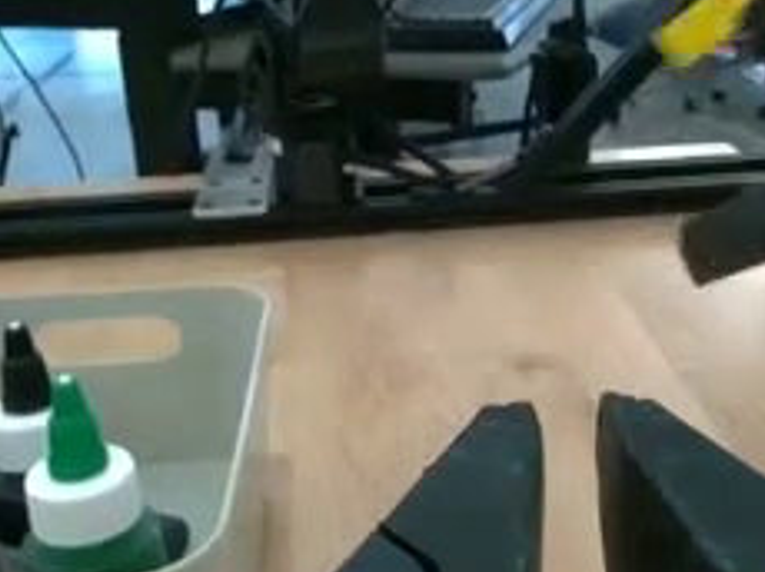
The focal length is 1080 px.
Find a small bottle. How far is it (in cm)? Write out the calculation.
Pixel: (98, 543)
Edge pixels: (27, 500), (134, 464)
Span in the image = sqrt((134 - 27)^2 + (500 - 464)^2) = 113 px
True span: about 2.6 cm
Distance from the camera = focal length * true span / span in the image = 1080 * 2.6 / 113 = 24.8 cm
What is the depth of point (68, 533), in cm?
26.2
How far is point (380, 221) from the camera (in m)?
0.750
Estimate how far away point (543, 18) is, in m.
1.126
